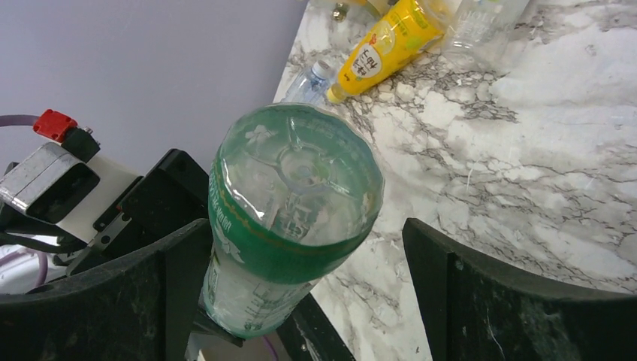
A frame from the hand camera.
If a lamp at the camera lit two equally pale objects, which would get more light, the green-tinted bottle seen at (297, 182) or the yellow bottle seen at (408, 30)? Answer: The green-tinted bottle
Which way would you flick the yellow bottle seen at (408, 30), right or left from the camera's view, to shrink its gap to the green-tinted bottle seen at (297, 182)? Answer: Left
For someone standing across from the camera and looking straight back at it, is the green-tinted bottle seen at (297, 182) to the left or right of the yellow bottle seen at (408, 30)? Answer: Right
